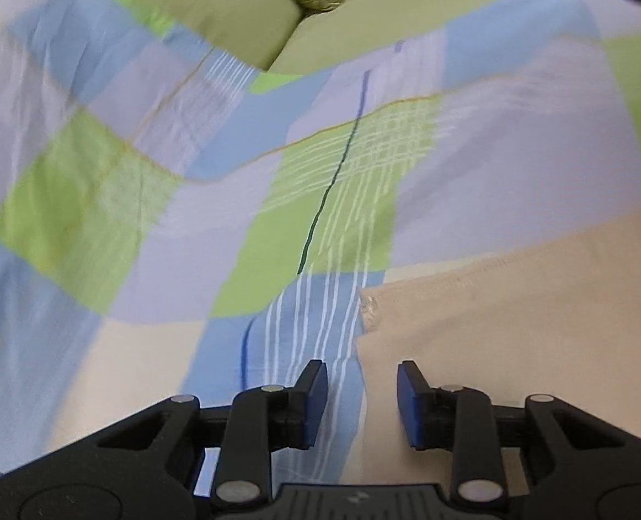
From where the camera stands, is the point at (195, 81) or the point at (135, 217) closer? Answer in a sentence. That's the point at (135, 217).
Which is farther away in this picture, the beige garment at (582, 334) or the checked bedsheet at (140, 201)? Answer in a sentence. The checked bedsheet sits farther back.
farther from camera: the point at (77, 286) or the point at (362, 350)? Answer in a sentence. The point at (77, 286) is the more distant one.
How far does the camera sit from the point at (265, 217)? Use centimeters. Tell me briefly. Around 30 cm.
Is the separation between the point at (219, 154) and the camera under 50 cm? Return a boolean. True
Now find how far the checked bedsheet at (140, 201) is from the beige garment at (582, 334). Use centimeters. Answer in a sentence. I get 39 cm.
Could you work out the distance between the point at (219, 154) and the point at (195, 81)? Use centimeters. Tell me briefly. roughly 12 cm
